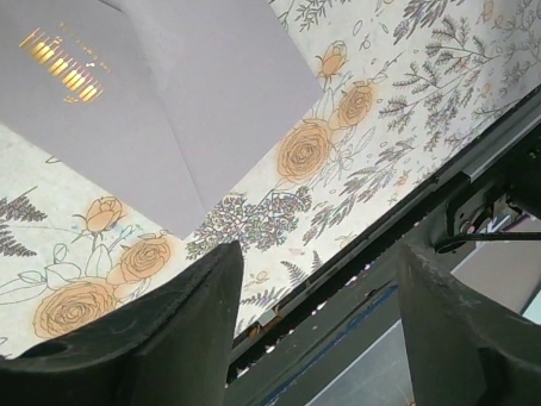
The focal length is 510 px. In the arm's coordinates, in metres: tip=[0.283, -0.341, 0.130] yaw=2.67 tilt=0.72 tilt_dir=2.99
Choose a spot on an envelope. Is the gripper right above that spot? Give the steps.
Envelope: pixel (157, 89)
Going straight down, the gripper lands at: (145, 106)
Error right in the image ≈ 0.006 m
Error up in the image ≈ 0.005 m
Image right, in the arm's axes = (cos(yaw), sin(yaw)) = (cos(2.67), sin(2.67)) = (-0.891, 0.454)
Image up, in the arm's axes = (-sin(yaw), cos(yaw)) = (-0.454, -0.891)
Move = error right × image right + error up × image up = 0.006 × (-0.891, 0.454) + 0.005 × (-0.454, -0.891) = (-0.008, -0.002) m
Goal = tip + move = (0.283, -0.341) + (-0.008, -0.002) = (0.275, -0.343) m
Length of the move = √((-0.008)² + (-0.002)²) = 0.008 m
Lined up (within 0.02 m)? 0.008 < 0.02, so yes
